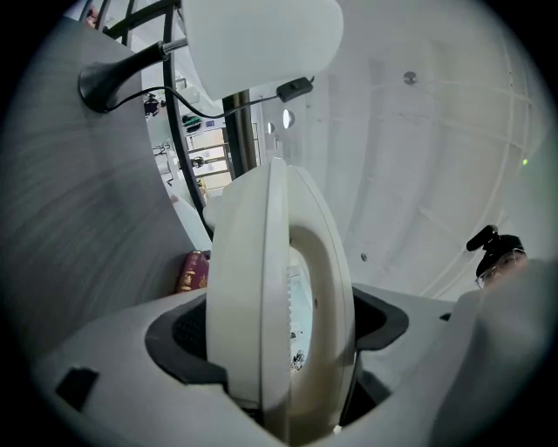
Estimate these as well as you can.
What depth would a depth sensor at the camera report for pixel x=324, y=111?
3.37 meters

Give me the range from the camera to pixel x=357, y=263.
3.53 meters

Depth order question: does pixel x=180, y=279 come after pixel x=343, y=201 going away from the camera?
No

Find the distance between pixel x=200, y=134 and the camera.
5.44 meters

Let me check the distance from pixel x=200, y=134 to pixel x=357, y=159.
7.13 meters

What's the depth of pixel x=167, y=230 in this frame?
0.30 meters

From the camera, how far is pixel x=357, y=159?
2.94 meters

